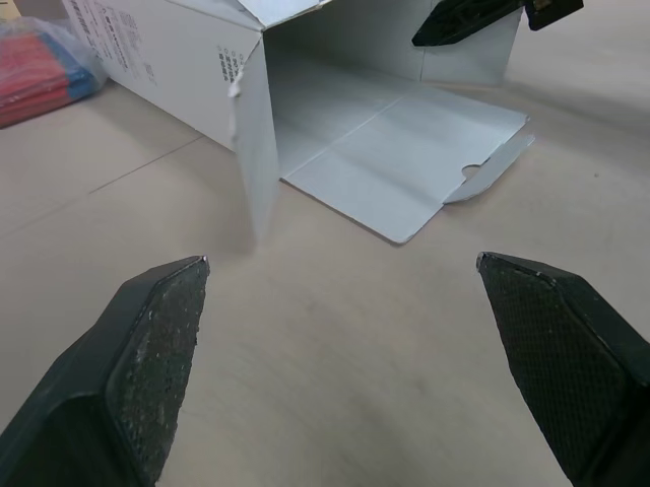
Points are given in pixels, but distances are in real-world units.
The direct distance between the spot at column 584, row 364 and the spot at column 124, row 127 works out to 311 mm.
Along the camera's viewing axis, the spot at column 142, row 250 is 199 mm out.
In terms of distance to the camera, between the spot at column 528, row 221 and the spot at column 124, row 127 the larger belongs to the spot at column 124, row 127.
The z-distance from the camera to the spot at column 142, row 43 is 254 mm.
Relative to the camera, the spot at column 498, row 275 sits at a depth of 91 mm.
